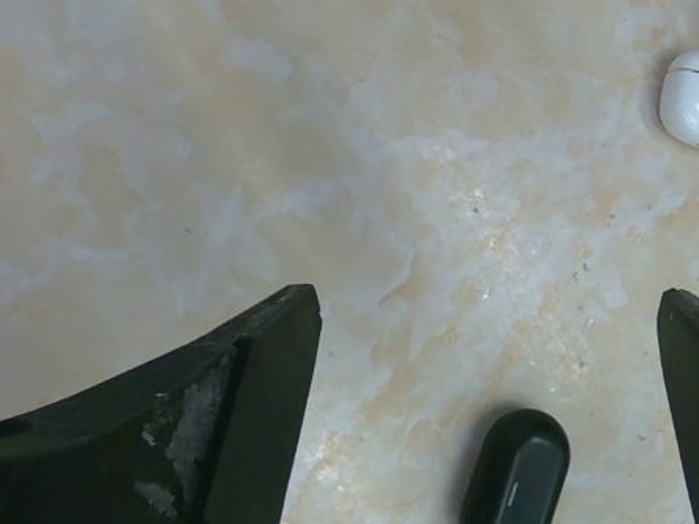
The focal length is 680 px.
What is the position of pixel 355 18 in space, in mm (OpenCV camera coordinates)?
(3, -101, 281)

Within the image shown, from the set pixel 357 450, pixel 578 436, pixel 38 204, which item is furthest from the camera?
pixel 578 436

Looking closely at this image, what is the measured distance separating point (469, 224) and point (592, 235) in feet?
0.206

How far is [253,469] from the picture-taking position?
0.118 meters

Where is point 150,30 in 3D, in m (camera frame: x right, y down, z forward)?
(-0.072, -0.086, 0.266)

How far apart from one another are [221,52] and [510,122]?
124 mm

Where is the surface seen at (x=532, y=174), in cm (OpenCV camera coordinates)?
(8.3, -4.0, 29.9)

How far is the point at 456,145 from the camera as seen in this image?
0.291 metres

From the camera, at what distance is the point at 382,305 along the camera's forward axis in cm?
28.7

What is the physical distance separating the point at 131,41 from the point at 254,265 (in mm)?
94

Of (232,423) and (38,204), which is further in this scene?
(38,204)

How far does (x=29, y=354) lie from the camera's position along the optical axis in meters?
0.262

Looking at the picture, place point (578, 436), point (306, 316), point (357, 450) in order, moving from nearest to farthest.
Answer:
point (306, 316)
point (357, 450)
point (578, 436)

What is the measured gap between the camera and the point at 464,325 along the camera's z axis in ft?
0.966

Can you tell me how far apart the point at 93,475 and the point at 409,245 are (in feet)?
0.726

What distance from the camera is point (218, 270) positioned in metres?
0.274

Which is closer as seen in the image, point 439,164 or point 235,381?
point 235,381

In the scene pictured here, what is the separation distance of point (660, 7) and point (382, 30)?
14.5cm

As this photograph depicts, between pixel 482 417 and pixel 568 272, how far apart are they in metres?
0.076

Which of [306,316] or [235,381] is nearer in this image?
[235,381]

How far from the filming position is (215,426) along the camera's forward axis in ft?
0.339

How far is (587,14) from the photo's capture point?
11.91 inches

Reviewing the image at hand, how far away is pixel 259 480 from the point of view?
0.399 ft
